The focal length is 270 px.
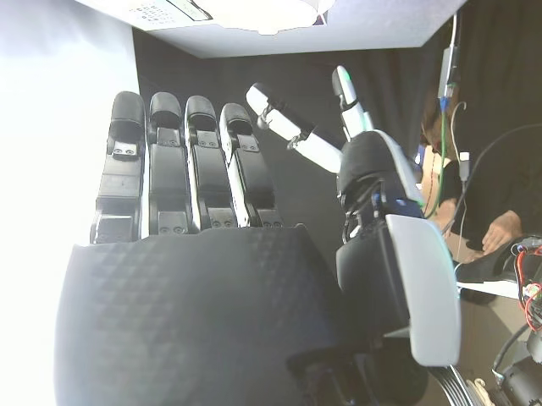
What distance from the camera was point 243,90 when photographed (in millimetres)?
764

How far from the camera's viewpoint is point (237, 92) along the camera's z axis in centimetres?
76.2

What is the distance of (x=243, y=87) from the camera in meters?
0.764
